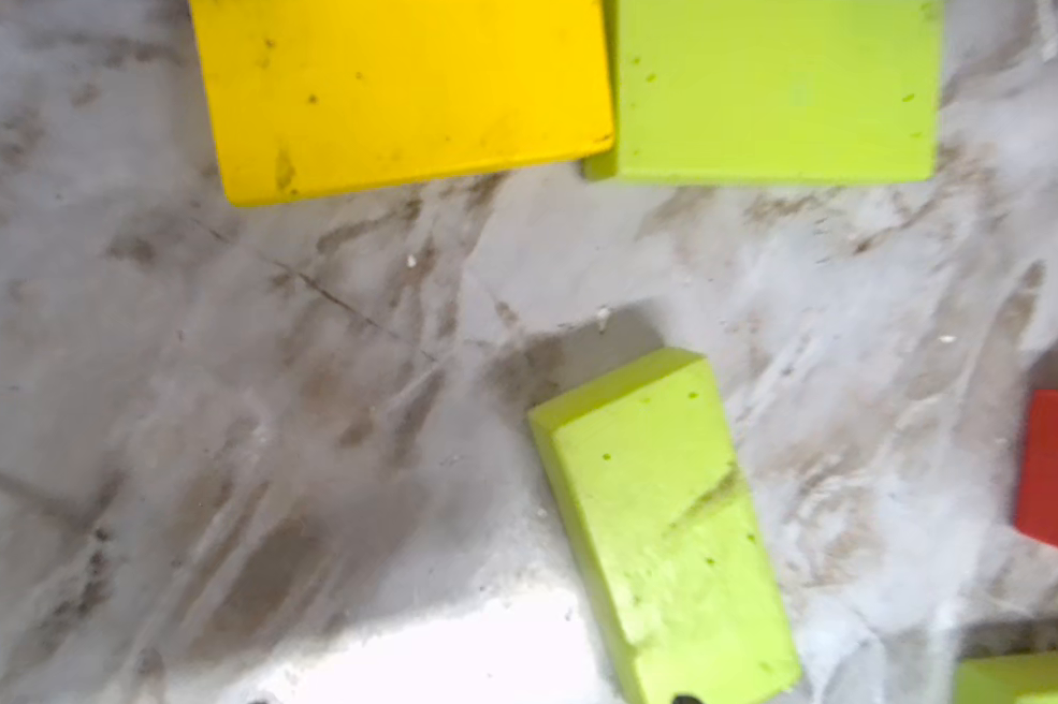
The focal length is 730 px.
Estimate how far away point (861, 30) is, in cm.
12.0
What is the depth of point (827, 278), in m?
0.141
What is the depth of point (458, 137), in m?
0.107
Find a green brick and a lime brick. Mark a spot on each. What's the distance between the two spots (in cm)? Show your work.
Green brick: pixel (634, 440), depth ≈ 11.9 cm
Lime brick: pixel (777, 82), depth ≈ 11.8 cm
Gap in the image plane ≈ 5.9 cm
Depth gap = 11.9 - 11.8 = 0.1 cm
Distance = √(gap in the image plane² + depth gap²) = √(5.9² + 0.1²) = 5.9 cm
